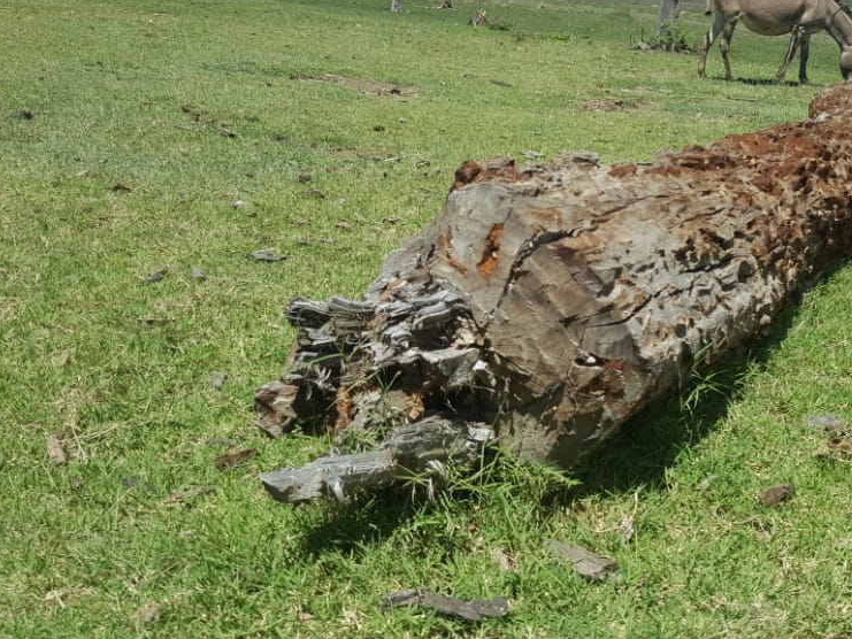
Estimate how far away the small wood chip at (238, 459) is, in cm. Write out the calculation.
Opposite edges: (214, 466), (256, 449)
Real size: about 20.6 cm
Size in the image = sqrt((256 - 214)^2 + (466 - 449)^2) = 45 px
Focal length: about 940 px
Distance = focal length * real size / size in the image = 940 * 20.6 / 45 = 430.3 cm
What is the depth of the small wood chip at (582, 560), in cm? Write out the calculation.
Opposite edges: (546, 546), (615, 572)
Real size: about 29.0 cm
Size in the image = sqrt((615 - 546)^2 + (572 - 546)^2) = 74 px
Distance = focal length * real size / size in the image = 940 * 29.0 / 74 = 368.4 cm
